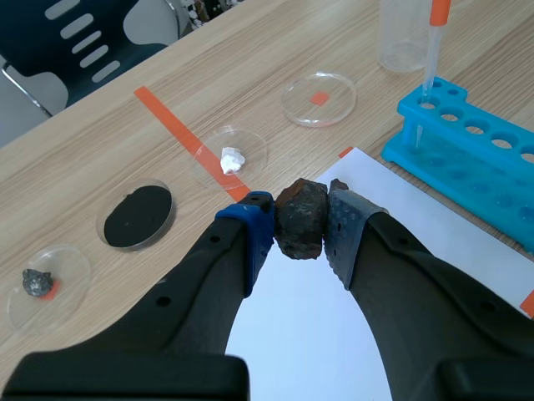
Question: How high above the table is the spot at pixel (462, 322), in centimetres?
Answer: Around 20.3 centimetres

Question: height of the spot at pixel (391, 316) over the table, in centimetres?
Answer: Around 17.6 centimetres

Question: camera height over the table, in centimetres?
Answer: Around 28.2 centimetres

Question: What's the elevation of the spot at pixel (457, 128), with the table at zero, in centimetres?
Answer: Around 7.3 centimetres

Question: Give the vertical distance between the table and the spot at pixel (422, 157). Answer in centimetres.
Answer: Around 1.6 centimetres

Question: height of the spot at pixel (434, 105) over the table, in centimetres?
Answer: Around 6.6 centimetres

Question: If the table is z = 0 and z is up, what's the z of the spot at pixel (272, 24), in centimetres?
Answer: Around 0.0 centimetres

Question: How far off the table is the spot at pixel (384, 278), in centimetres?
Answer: Around 18.1 centimetres

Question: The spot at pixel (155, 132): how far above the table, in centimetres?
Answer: Around 0.0 centimetres

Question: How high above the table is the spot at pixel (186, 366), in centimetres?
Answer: Around 22.9 centimetres

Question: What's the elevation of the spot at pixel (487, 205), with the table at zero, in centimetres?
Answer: Around 1.8 centimetres

